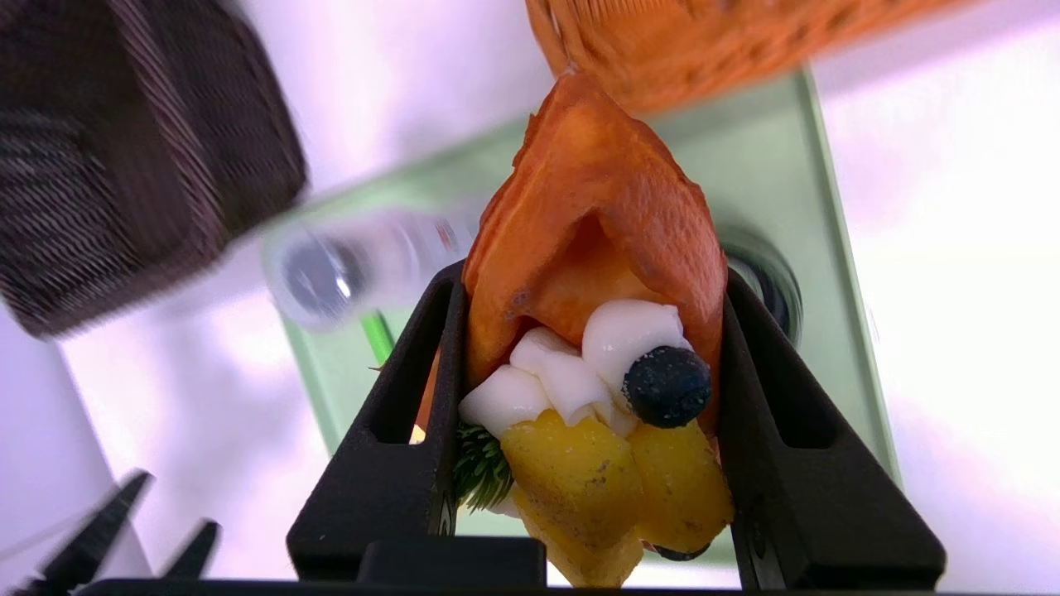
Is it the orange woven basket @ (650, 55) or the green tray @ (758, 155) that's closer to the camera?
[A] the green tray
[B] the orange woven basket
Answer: B
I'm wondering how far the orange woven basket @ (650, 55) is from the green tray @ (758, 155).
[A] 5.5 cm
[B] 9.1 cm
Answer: B
